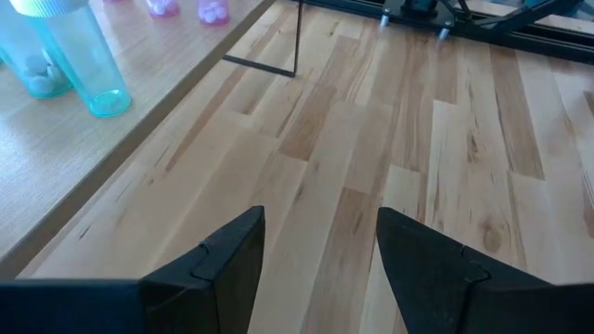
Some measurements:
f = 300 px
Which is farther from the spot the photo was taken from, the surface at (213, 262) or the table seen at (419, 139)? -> The table seen at (419, 139).
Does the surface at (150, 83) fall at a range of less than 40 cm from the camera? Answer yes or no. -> Yes.
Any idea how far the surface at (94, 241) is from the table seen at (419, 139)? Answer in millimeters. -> 361 mm.
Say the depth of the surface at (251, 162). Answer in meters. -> 0.332 m.
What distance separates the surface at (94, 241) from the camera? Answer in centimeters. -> 26.7 cm.
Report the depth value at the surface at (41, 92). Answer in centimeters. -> 16.3 cm.
